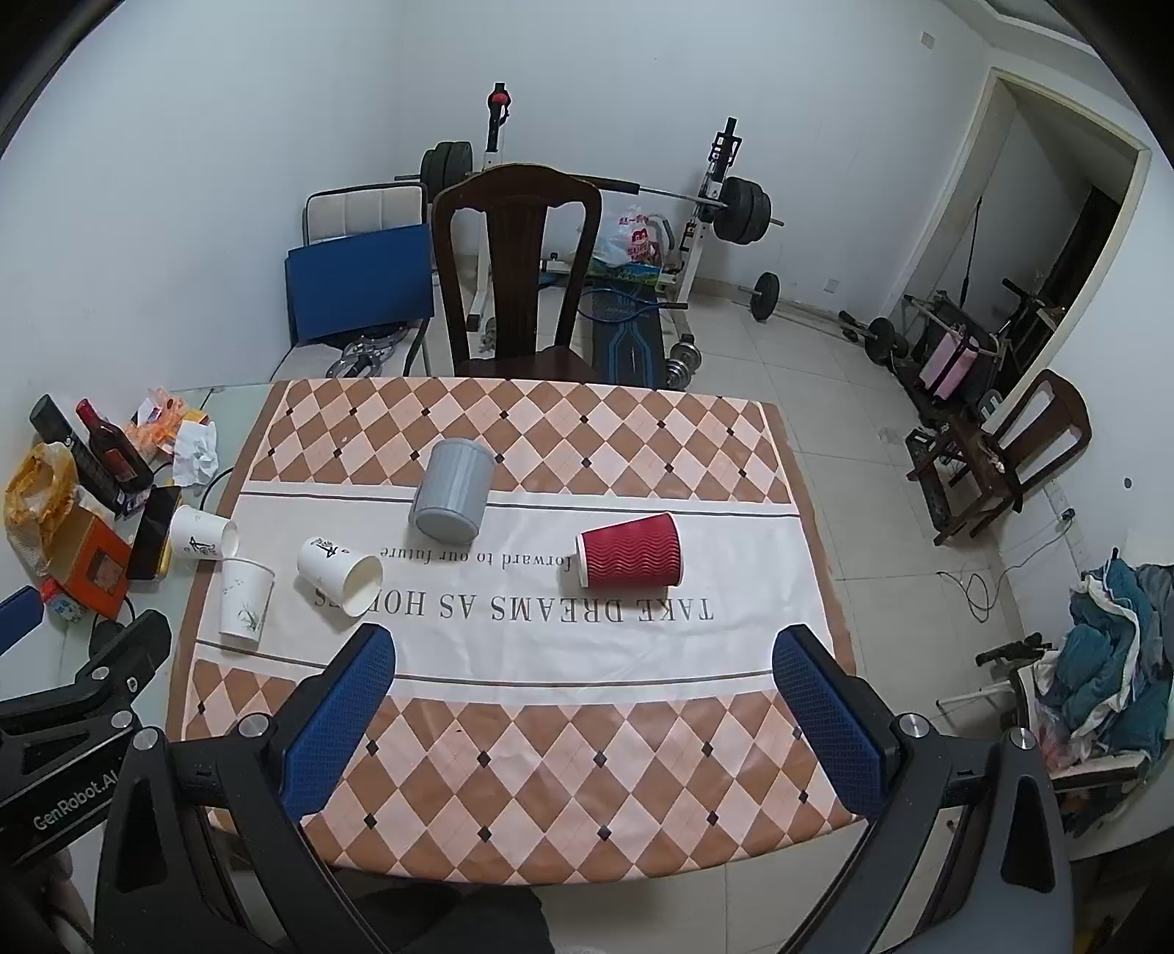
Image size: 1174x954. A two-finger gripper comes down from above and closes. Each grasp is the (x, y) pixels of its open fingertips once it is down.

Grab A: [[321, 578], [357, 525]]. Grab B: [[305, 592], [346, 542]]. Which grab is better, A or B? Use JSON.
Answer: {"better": "B", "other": "finger_hits_object"}

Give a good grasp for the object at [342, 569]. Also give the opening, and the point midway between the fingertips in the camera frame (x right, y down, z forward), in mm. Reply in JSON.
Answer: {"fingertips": [[316, 593], [355, 548]], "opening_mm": 70, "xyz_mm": [-277, 81, 448]}

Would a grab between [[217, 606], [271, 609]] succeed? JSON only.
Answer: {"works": true}

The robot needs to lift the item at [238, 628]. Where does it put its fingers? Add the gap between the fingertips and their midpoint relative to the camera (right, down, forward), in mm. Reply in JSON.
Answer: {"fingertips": [[219, 586], [274, 590]], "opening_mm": 88, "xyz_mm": [-395, 105, 413]}

